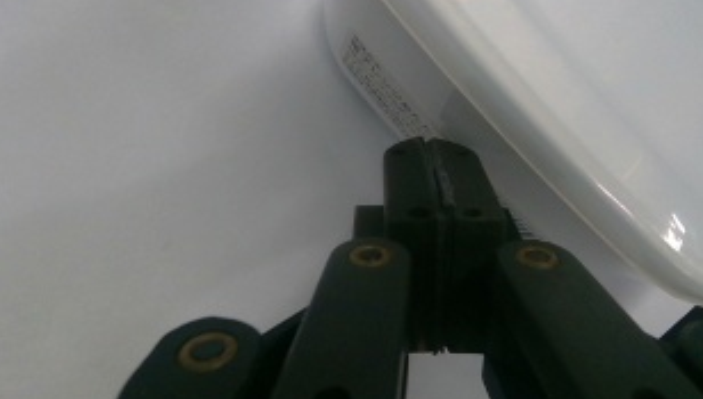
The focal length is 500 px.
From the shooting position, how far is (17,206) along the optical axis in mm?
132

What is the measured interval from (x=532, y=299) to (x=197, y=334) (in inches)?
1.74

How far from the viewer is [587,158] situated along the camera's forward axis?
0.086m

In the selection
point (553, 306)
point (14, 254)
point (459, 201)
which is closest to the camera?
point (553, 306)

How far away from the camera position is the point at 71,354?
0.430 ft

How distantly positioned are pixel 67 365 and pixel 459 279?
0.106 meters

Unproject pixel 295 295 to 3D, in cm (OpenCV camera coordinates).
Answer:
(-1.6, 2.7, 14.3)

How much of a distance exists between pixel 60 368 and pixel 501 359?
112 mm

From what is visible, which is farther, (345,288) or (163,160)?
(163,160)

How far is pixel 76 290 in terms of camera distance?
0.133 meters

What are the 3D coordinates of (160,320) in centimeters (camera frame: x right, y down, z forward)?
(-5.0, 3.2, 13.6)

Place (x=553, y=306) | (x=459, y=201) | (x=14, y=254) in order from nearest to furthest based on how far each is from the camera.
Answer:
1. (x=553, y=306)
2. (x=459, y=201)
3. (x=14, y=254)

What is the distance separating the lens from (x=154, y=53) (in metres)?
0.143

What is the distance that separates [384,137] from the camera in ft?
0.508

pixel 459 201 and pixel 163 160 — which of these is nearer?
pixel 459 201

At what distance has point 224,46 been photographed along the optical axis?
148 mm

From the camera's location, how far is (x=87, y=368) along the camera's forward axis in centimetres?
13.2

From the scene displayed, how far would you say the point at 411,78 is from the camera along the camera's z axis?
0.349 ft

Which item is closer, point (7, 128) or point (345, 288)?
point (345, 288)

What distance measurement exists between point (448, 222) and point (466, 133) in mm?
32

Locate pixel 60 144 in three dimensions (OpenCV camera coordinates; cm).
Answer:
(-7.6, -1.5, 13.6)

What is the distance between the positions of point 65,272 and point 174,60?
0.064 m
